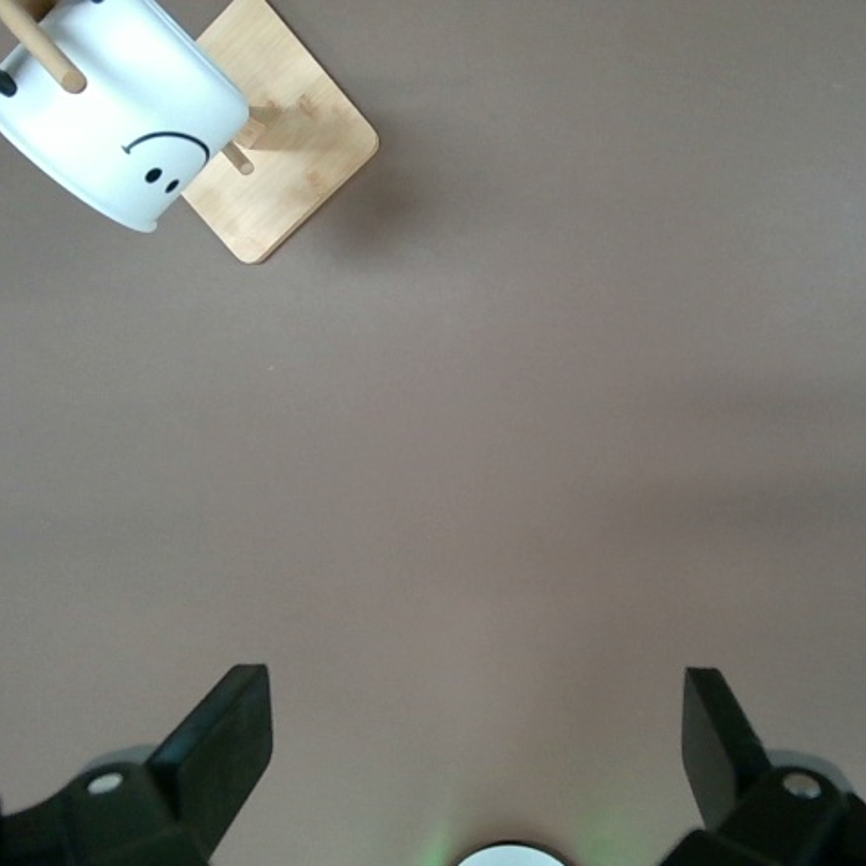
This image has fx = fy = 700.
Determine the lateral and vertical displacement of the end effector required to align it with the cup in the gripper's frame. No need to be exact. Reply in plain English.
Answer: To line the gripper up with the cup, it should move 7 inches to the left and 7 inches up.
How far in the gripper's pointing direction does the cup lie beyond the fingertips? No need to be exact. Reply in plain English.
Answer: In the pointing direction, the distance still to close between the jaws and the cup is 6 inches.
